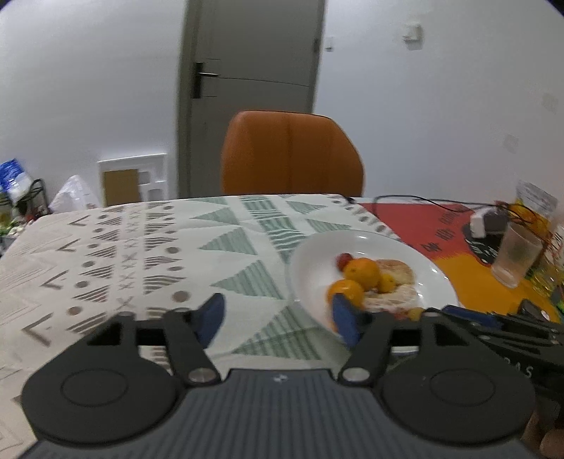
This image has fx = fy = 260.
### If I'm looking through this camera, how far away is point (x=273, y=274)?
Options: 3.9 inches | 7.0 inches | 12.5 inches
12.5 inches

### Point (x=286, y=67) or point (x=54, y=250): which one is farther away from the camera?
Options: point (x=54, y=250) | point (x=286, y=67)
point (x=286, y=67)

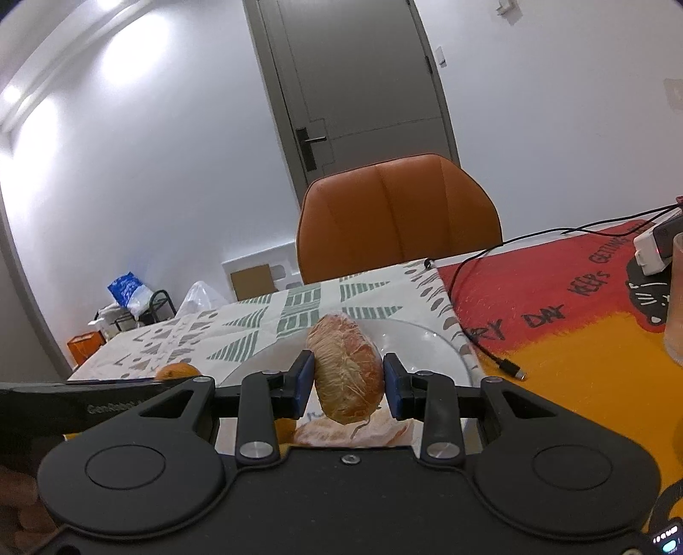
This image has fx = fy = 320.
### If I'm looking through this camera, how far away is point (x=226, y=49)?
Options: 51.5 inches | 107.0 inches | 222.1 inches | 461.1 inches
51.5 inches

